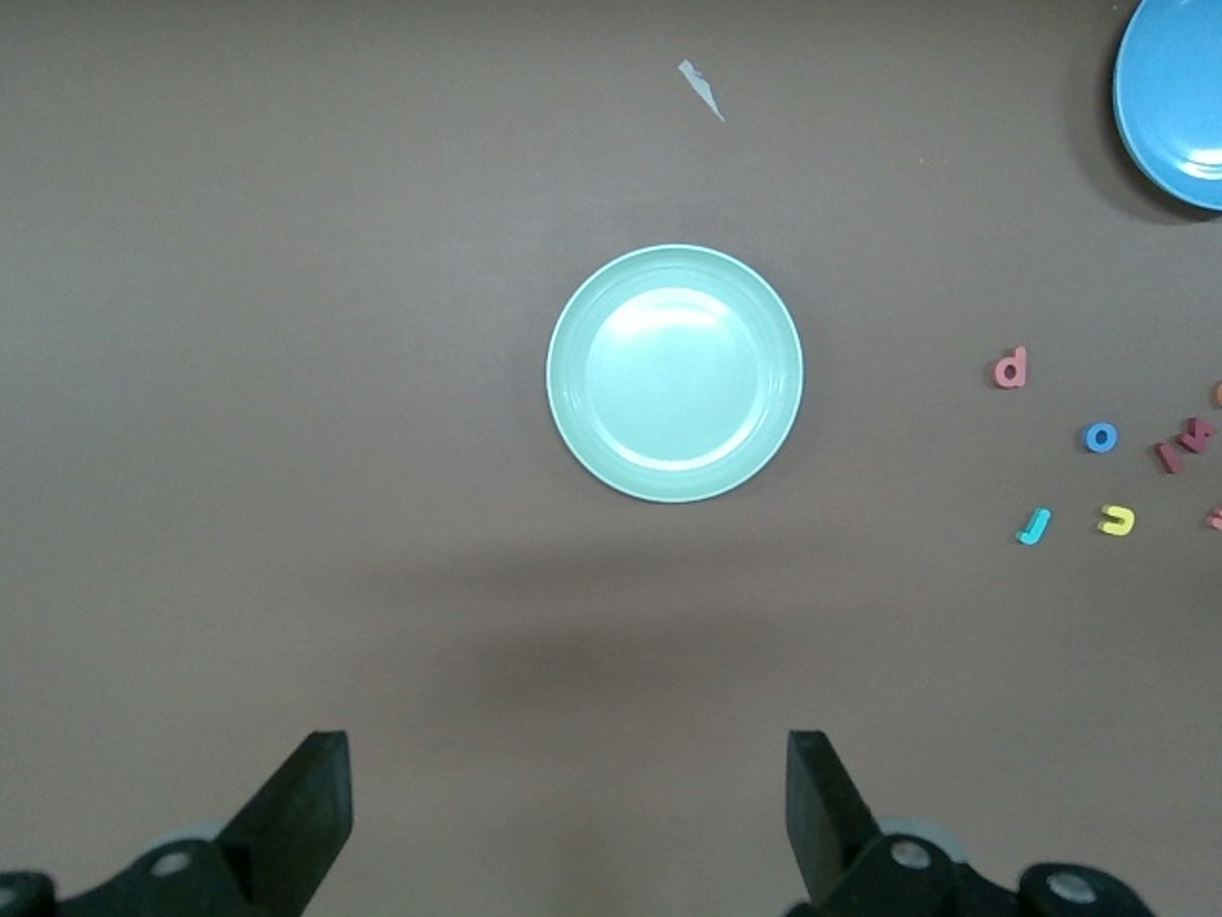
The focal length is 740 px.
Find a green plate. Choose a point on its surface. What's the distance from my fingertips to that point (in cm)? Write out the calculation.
Where the fingertips would meet: at (570, 746), depth ≈ 16.4 cm
Green plate: at (676, 348), depth ≈ 58.8 cm
Forward = object depth - fingertip depth = 58.8 - 16.4 = 42.4 cm
Right of the fingertips ≈ 5.8 cm
Down from the fingertips ≈ -15.6 cm
Distance = √(forward² + right² + down²) = √(42.4² + 5.8² + (-15.6)²) = 45.5 cm
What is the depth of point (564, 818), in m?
0.635
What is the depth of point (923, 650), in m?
0.626
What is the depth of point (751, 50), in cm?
56.7
